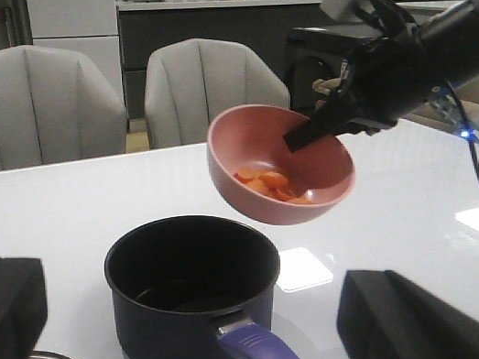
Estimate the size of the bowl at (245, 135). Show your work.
True size: about 12.7 cm
Opposite edges: (209, 164), (353, 164)
Apparent size = 353 - 209 = 144 px
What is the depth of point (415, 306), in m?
0.086
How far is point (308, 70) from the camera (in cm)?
220.9
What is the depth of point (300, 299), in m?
0.506
